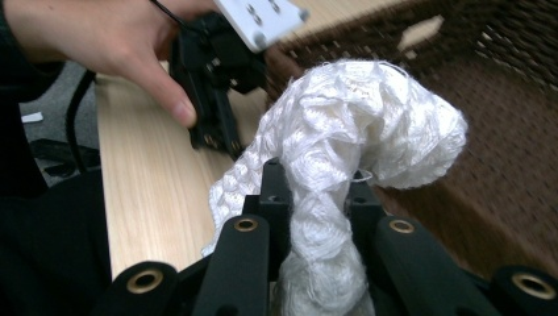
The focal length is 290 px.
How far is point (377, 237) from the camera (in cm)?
6.9
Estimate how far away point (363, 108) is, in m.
0.083
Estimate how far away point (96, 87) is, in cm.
30.6
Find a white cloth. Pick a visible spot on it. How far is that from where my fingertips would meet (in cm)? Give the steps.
Where the fingertips would meet: pixel (300, 179), depth ≈ 11.2 cm
White cloth: pixel (349, 152), depth ≈ 8.3 cm
Forward = object depth - fingertip depth = 8.3 - 11.2 = -2.9 cm
Right of the fingertips ≈ 1.2 cm
Down from the fingertips ≈ -1.0 cm
Straight-line distance = √(forward² + right² + down²) = √((-2.9)² + 1.2² + (-1.0)²) = 3.3 cm
